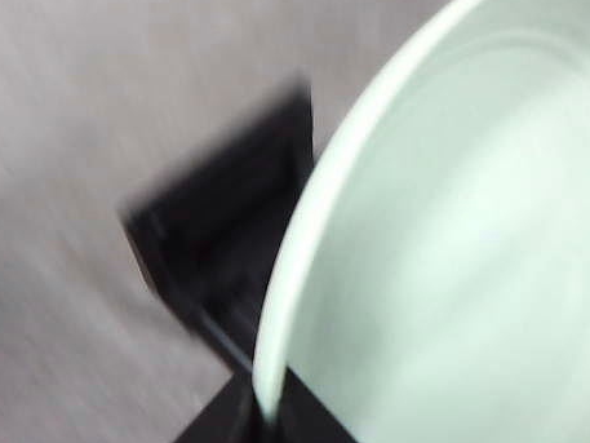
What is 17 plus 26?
43

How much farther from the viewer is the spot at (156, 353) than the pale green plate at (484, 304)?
131 mm.

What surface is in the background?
The background is a blurry, plain grey surface.

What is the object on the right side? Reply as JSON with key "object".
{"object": "pale green round dish"}

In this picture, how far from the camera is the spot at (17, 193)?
348 mm.

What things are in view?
A pale green dish, a black open container, dark gripper tips

